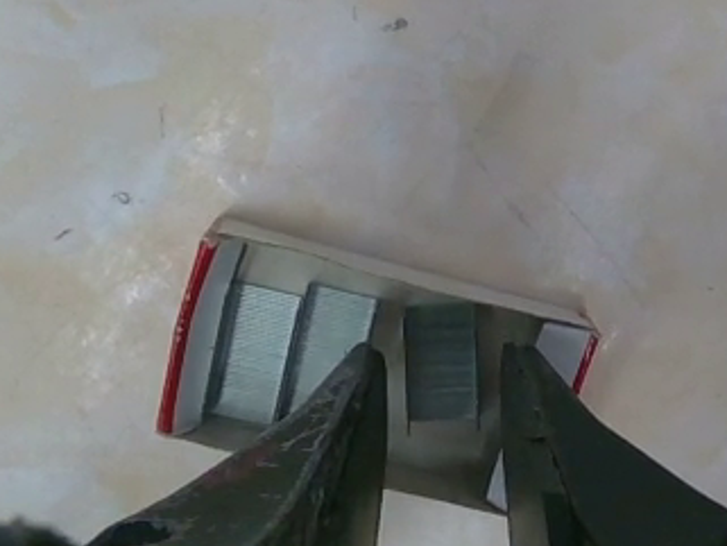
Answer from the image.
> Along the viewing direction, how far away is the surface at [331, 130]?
150 mm.
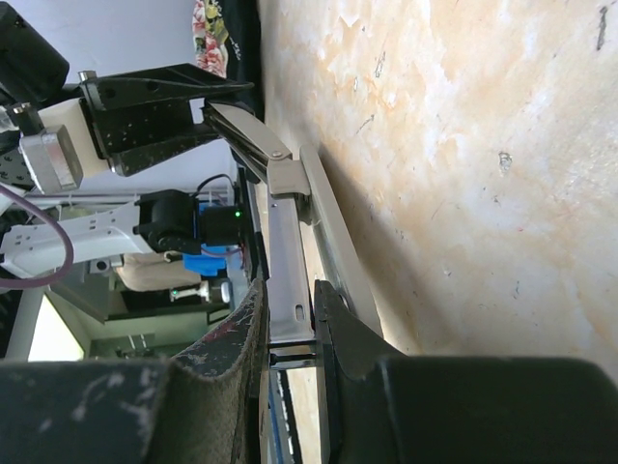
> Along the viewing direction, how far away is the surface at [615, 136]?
66 mm.
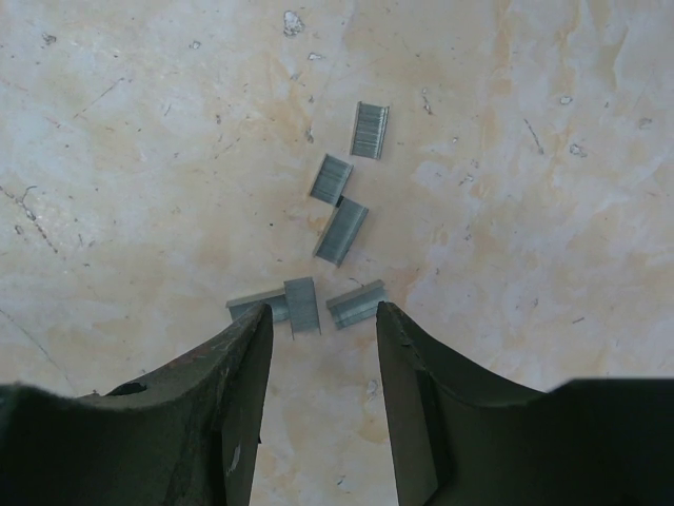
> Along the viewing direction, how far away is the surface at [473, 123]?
187 mm.
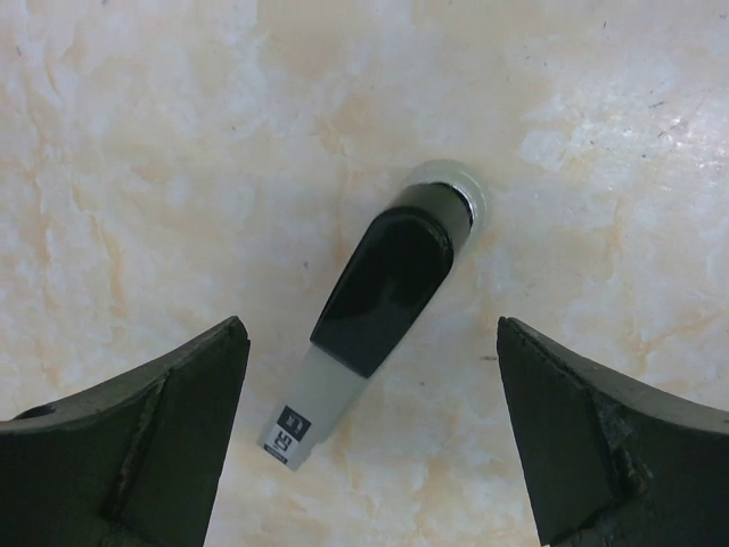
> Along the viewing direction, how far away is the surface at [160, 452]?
90 mm.
